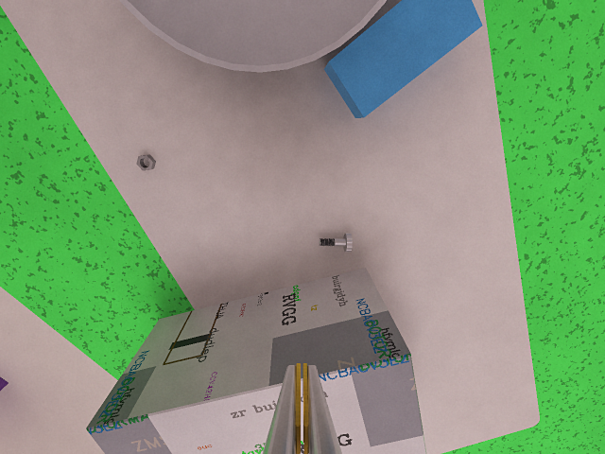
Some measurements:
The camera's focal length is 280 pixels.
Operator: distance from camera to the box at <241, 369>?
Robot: 16.1 cm.
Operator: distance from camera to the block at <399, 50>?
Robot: 15.5 cm.
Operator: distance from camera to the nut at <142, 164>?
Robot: 19.1 cm.
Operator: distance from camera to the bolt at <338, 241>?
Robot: 20.8 cm.
